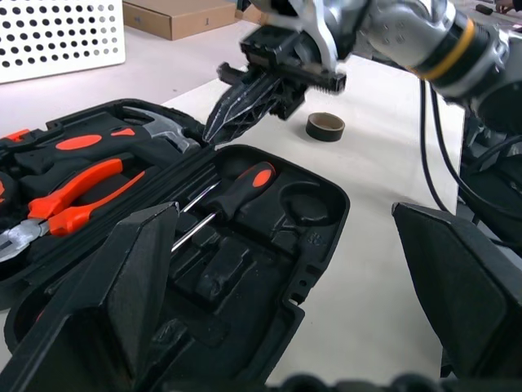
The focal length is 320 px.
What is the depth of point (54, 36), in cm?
42.2
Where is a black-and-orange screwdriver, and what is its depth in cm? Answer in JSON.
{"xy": [254, 181], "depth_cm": 26.9}
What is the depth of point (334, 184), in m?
0.28
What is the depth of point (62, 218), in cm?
20.4
